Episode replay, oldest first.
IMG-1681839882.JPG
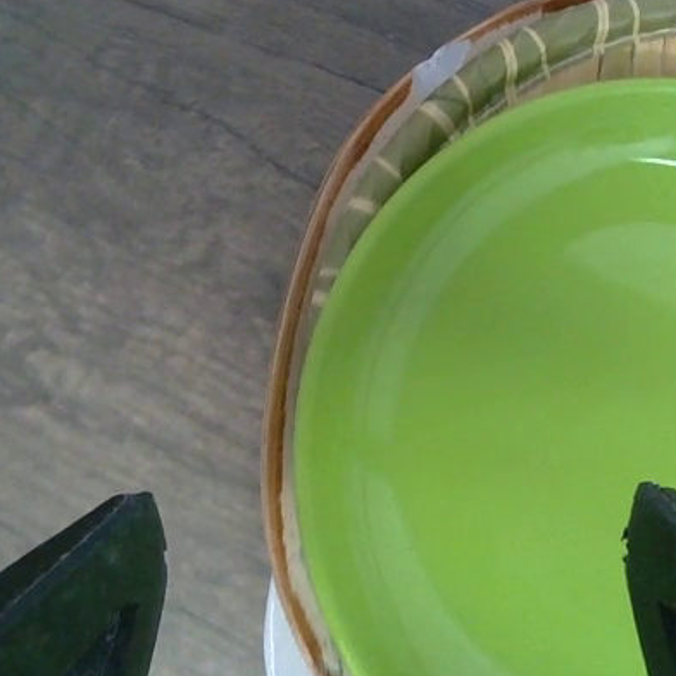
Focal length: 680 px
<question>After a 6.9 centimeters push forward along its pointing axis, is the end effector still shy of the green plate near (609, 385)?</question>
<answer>no</answer>
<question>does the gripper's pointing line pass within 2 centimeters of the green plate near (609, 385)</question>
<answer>no</answer>
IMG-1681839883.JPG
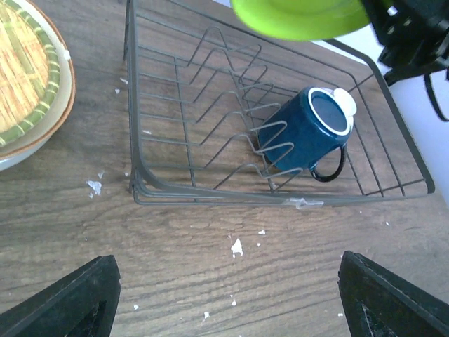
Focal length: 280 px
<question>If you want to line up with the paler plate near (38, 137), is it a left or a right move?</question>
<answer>left</answer>
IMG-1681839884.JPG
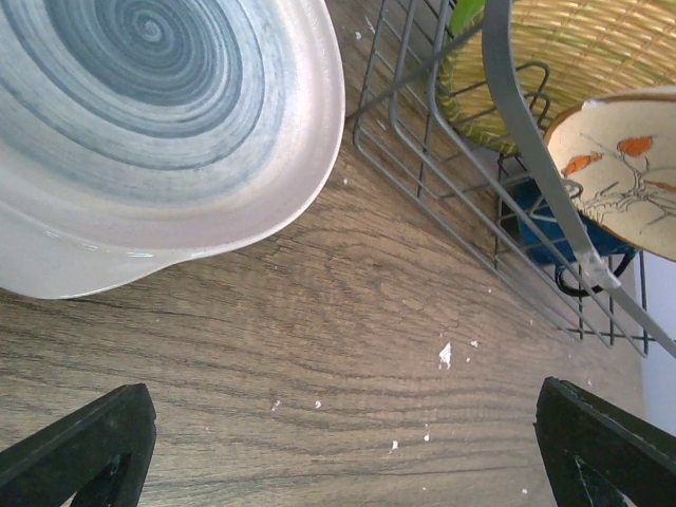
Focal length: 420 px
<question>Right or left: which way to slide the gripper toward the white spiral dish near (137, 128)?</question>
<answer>left</answer>
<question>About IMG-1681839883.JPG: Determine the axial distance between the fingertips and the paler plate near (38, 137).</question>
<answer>13.8 centimeters</answer>
